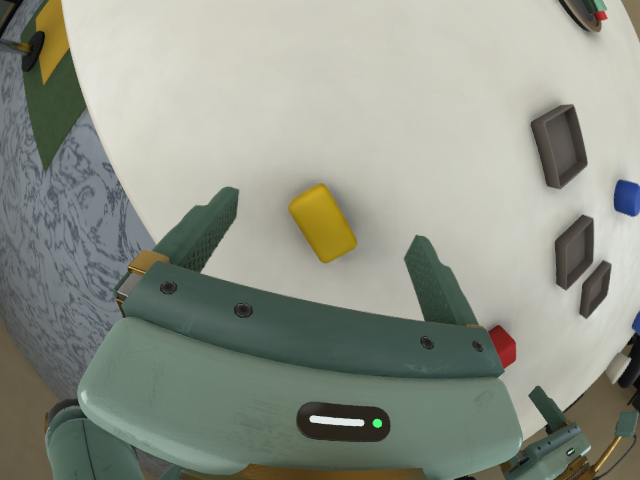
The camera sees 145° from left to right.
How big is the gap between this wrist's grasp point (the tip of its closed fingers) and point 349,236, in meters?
0.024

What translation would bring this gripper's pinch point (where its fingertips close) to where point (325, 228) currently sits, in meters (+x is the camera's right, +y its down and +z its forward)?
(-0.001, 0.001, 0.014)

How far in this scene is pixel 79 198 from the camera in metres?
0.890

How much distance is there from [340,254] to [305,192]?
49 millimetres

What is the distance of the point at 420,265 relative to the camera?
137 mm

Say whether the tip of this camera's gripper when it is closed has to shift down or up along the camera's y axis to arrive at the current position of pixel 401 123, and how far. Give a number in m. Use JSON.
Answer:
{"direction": "up", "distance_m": 0.080}

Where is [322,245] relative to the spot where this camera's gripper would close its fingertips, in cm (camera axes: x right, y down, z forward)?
(-0.3, 1.3, 1.8)

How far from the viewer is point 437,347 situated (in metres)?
0.062

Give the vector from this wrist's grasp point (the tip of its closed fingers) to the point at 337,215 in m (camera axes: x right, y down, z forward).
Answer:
(0.007, -0.007, 0.012)

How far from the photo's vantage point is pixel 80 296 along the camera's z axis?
107.0 centimetres

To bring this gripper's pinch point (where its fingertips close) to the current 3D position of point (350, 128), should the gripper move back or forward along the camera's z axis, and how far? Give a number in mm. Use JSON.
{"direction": "forward", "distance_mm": 22}

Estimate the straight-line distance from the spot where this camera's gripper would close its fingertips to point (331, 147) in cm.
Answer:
6.5

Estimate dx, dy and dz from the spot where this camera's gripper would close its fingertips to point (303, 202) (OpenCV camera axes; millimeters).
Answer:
(-15, -15, 9)

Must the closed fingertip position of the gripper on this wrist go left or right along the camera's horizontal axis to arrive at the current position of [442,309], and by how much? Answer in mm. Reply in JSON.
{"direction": "right", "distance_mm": 52}

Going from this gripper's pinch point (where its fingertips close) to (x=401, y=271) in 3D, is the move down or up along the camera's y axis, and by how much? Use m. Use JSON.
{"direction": "down", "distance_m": 0.036}

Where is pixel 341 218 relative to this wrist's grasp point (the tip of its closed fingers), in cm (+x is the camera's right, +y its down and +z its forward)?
(1.0, -0.5, 1.3)

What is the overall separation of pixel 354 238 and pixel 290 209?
47 millimetres

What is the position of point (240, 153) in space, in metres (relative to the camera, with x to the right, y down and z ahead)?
(-0.060, -0.065, 0.178)

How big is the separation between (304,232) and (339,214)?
0.026 m

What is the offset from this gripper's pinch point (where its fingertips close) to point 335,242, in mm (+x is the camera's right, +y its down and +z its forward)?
(6, 11, 17)
